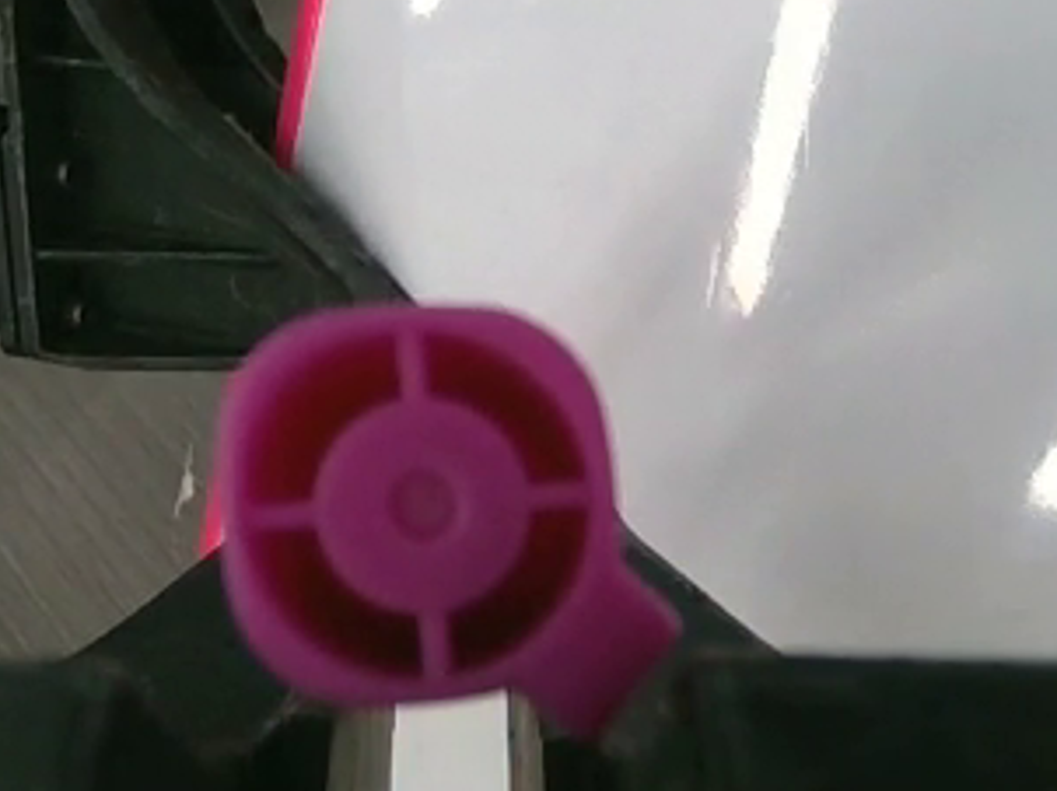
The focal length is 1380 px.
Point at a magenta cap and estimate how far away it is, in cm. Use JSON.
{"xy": [414, 463], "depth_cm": 6.2}
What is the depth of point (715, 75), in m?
0.210
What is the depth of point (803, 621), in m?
0.223
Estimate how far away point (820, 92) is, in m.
0.202
